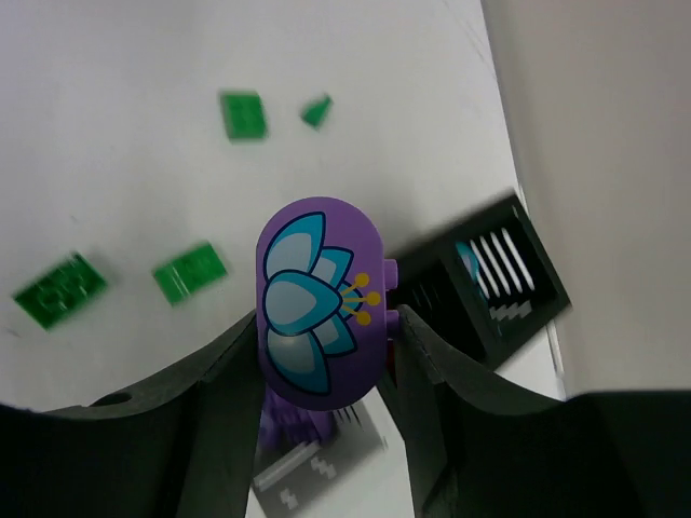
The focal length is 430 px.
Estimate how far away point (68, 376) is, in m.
0.292
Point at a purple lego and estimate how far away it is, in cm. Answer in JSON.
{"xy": [325, 277], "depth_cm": 12.4}
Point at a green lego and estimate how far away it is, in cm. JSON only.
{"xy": [70, 285], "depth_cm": 28.8}
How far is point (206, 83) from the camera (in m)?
0.385
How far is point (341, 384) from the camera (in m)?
0.123
